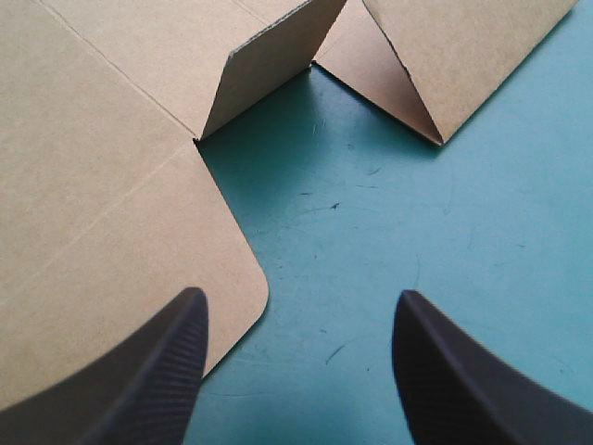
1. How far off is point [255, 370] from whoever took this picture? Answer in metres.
0.220 m
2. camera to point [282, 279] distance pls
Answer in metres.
0.240 m
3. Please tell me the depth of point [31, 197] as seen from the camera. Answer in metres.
0.255 m
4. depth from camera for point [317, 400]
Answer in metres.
0.215 m
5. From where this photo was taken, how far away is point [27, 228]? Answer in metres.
0.248 m
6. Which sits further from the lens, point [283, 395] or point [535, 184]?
point [535, 184]
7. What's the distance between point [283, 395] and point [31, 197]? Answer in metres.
0.173 m
